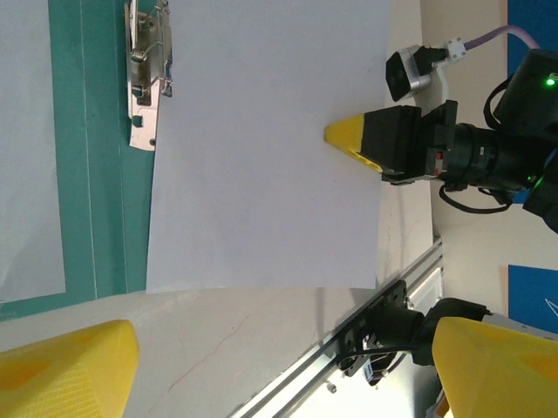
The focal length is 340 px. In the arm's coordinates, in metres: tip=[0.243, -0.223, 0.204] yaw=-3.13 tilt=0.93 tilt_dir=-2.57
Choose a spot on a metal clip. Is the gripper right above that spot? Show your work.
Metal clip: at (148, 30)
Going straight down, the gripper lands at: (69, 264)
Offset right in the picture ≈ 0.049 m
Offset up in the picture ≈ 0.162 m
Picture right, in the arm's axes = (cos(yaw), sin(yaw)) = (cos(-3.13), sin(-3.13)) = (-1.000, -0.012)
Picture up, in the arm's axes = (-sin(yaw), cos(yaw)) = (0.012, -1.000)
Move = offset right · picture right + offset up · picture up = 0.049 · (-1.000, -0.012) + 0.162 · (0.012, -1.000) = (-0.047, -0.163) m
Target = tip + move = (0.243, -0.223) + (-0.047, -0.163) = (0.196, -0.386) m
Distance to move = √((-0.047)² + (-0.163)²) = 0.170 m
Lined up (within 0.02 m)? 0.170 ≥ 0.02, so no
